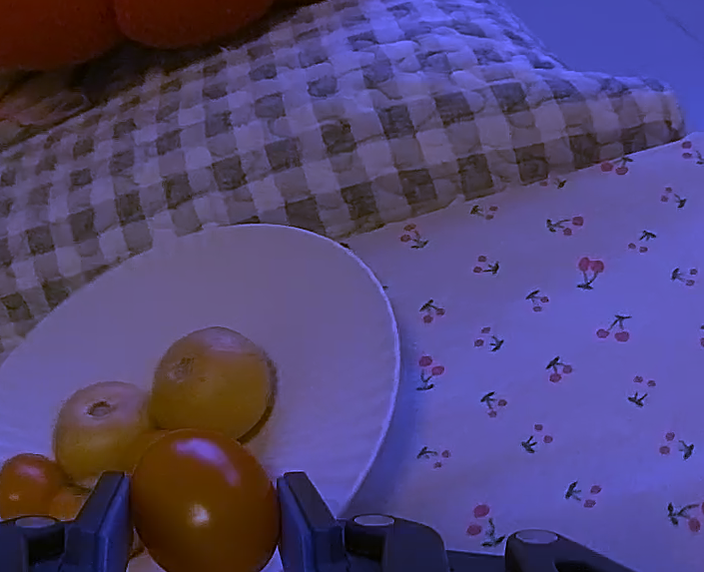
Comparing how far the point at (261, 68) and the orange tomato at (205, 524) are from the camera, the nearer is the orange tomato at (205, 524).
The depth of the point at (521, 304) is 13 inches.
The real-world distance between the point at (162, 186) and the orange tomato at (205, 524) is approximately 12 inches.
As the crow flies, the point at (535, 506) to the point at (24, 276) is 12 inches.
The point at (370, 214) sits 15 inches from the camera.
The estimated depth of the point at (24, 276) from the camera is 16 inches.
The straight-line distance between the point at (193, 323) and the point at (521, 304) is 6 inches.
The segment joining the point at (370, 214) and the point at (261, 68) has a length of 5 inches.
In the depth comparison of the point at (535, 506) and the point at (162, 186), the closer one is the point at (535, 506).
